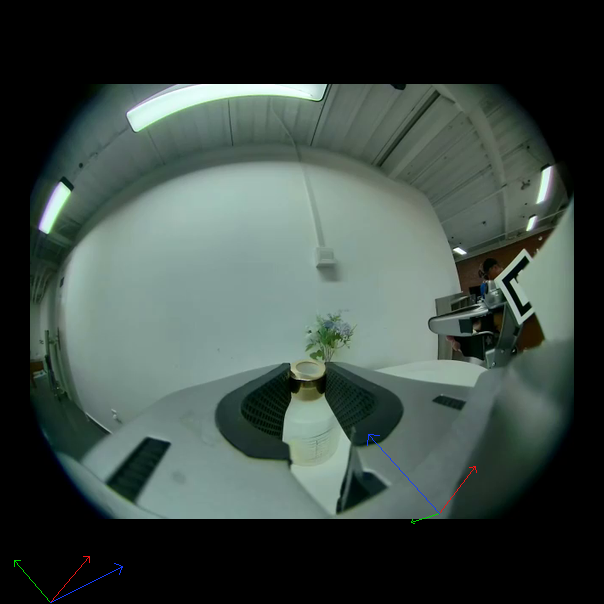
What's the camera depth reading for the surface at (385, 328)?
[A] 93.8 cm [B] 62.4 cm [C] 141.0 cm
B
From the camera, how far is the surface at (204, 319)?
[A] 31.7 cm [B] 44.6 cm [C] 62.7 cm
B
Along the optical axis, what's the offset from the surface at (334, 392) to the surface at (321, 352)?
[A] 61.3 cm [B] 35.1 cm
B
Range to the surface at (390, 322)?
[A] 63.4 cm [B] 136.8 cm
A
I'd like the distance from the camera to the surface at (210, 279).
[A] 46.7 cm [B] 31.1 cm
A
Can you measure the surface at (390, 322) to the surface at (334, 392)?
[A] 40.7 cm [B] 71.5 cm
B
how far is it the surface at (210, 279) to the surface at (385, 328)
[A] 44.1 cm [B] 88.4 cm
B
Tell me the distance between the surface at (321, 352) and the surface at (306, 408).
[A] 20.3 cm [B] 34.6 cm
A
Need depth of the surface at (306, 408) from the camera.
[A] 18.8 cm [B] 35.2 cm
B
